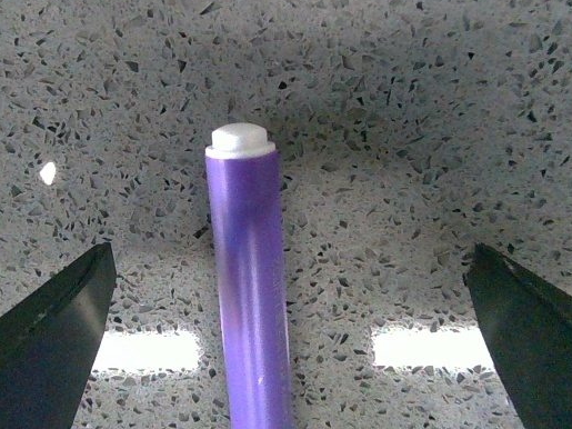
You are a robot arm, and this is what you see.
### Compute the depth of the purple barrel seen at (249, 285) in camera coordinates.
Around 9.9 cm

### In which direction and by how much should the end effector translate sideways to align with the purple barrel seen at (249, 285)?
0.8 cm to the left

